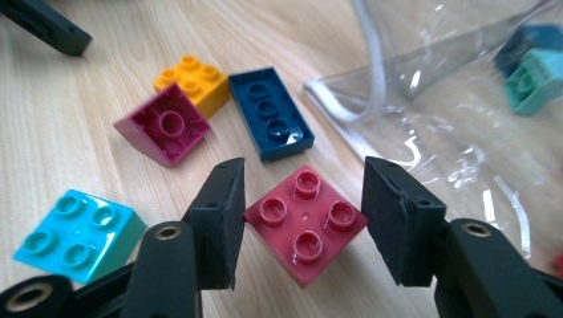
<question>Compute the norm of the vector from pixel (27, 229) to the yellow brick near (193, 80).
[A] 22.5in [B] 7.4in [C] 12.9in [D] 4.2in</question>
<answer>D</answer>
<question>Work out how far pixel (365, 86) is from the camera's viewpoint.
[A] 8.0in [B] 32.1in [C] 16.0in [D] 4.0in</question>
<answer>A</answer>
<question>Between the yellow brick near (193, 80) and pixel (371, 286), which is further from where the shot was taken?
[A] the yellow brick near (193, 80) [B] pixel (371, 286)</question>
<answer>A</answer>
<question>what is distance of pixel (117, 35) to the camera
[A] 8.6in [B] 17.9in</question>
<answer>A</answer>
<question>What is the depth value of pixel (27, 229)?
[A] 11.1in [B] 1.1in [C] 2.4in [D] 5.2in</question>
<answer>D</answer>
<question>For this image, is pixel (230, 245) less than 4.3in away from the camera?
[A] No [B] Yes</question>
<answer>B</answer>
<question>I want to know how far pixel (345, 24) is from the camera.
[A] 6.2in [B] 9.9in</question>
<answer>B</answer>
<question>Can you tell how far pixel (513, 166) is from the camera?
[A] 2.0in [B] 3.0in [C] 6.8in [D] 4.5in</question>
<answer>C</answer>
